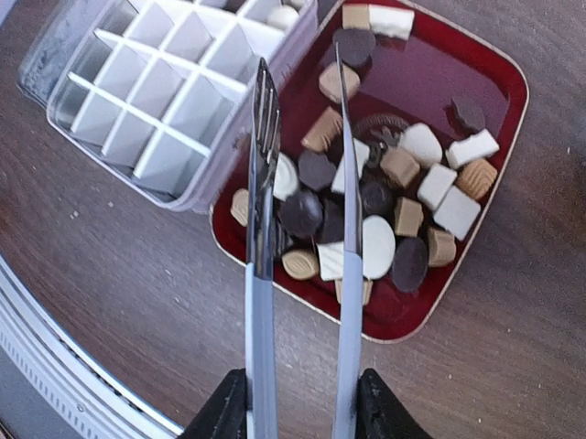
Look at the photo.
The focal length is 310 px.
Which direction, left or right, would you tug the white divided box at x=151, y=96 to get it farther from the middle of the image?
Left.

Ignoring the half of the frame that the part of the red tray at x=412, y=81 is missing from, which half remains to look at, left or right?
Right.

